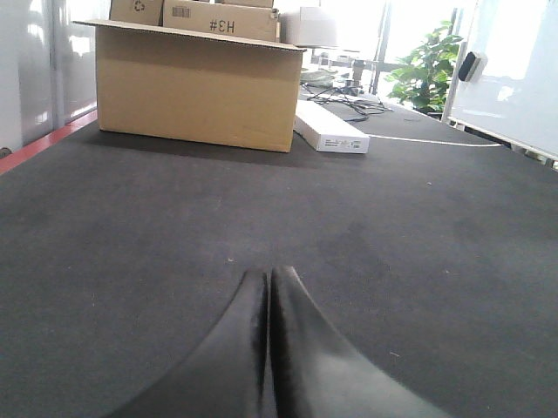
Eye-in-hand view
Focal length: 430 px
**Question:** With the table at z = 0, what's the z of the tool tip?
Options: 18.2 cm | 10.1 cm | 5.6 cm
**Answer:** 18.2 cm

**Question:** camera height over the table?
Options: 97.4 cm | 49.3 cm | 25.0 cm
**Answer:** 25.0 cm

